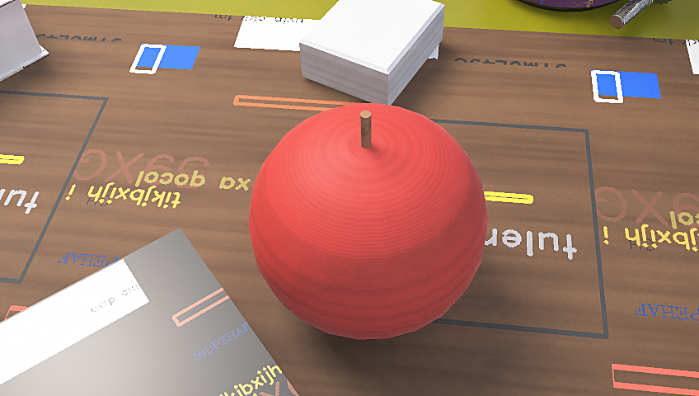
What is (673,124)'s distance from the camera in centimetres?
26.5

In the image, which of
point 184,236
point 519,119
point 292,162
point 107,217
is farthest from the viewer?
point 519,119

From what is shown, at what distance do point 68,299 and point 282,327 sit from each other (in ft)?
0.19

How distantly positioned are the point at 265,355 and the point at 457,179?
2.45 inches

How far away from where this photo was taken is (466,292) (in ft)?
0.73

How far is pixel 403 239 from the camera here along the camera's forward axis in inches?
6.90

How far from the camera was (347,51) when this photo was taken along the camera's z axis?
26.6 cm

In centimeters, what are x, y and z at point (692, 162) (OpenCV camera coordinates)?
(11.3, -1.2, 25.3)

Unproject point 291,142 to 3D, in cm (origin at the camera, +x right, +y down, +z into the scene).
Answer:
(-1.4, -1.4, 19.1)

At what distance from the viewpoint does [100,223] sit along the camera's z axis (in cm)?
24.5

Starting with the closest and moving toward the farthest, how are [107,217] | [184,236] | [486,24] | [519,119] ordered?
[184,236] → [107,217] → [519,119] → [486,24]

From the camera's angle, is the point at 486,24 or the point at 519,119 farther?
the point at 486,24

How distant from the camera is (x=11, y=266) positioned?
0.771 feet

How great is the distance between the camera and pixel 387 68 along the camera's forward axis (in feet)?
0.85

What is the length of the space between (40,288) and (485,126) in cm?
15.3

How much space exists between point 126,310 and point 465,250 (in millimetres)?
85

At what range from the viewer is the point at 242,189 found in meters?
0.25

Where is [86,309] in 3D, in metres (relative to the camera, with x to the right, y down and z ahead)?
(-0.066, 0.028, 0.193)

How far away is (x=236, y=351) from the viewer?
0.18 metres

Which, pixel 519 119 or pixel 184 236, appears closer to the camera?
pixel 184 236

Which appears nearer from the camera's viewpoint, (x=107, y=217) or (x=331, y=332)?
(x=331, y=332)

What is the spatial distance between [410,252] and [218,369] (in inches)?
2.10

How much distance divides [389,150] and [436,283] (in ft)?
0.11
